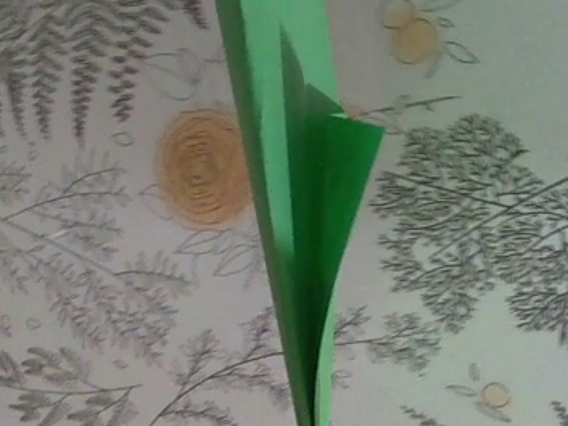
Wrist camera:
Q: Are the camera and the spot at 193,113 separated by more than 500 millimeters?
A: No.
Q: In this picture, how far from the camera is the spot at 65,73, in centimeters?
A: The camera is 24.0 centimeters from the spot at 65,73.
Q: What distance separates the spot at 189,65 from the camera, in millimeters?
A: About 214 millimeters.
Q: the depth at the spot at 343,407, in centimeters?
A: Approximately 19.5 centimeters.
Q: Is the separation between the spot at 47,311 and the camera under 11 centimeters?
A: No.
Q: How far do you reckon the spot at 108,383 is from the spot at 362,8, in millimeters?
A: Somewhere around 165 millimeters.
